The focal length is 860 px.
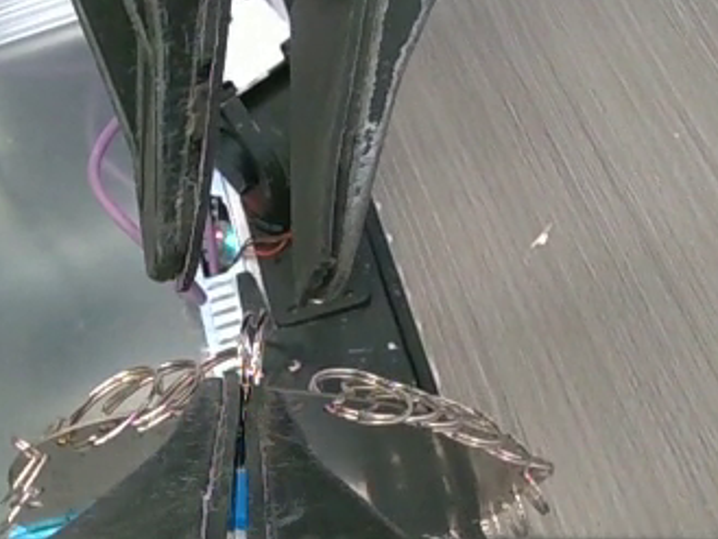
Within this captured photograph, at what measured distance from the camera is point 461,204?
24.59 inches

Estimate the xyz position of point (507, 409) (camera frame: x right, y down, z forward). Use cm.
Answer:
(9.2, 8.9, 55.1)

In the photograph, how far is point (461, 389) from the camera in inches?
22.05

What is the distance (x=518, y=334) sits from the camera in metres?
0.57

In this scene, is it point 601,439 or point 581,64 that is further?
point 581,64

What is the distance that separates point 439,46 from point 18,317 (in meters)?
0.39

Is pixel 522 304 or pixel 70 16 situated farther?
pixel 70 16

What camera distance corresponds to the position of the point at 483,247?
607 mm

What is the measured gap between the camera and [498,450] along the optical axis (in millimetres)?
533

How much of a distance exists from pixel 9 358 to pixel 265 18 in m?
0.30

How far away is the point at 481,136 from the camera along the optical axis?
2.134 feet

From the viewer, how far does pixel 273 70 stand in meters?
0.50

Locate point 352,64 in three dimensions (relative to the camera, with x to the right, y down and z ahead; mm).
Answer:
(-1, -36, 151)

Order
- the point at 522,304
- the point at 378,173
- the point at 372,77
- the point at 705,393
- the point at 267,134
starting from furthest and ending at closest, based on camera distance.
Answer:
the point at 378,173
the point at 522,304
the point at 705,393
the point at 267,134
the point at 372,77

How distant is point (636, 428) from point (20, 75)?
0.56m

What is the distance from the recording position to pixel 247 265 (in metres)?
0.61

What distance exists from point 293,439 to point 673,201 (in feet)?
1.80

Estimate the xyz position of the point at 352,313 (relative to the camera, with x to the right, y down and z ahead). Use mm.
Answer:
(-6, 30, 590)

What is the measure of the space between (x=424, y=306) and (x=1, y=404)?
0.999 feet

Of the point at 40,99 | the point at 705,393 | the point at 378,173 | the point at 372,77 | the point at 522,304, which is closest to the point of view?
the point at 372,77

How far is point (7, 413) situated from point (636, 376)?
1.378ft

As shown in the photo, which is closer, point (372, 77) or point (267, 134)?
point (372, 77)

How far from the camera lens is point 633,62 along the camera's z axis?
66.9cm
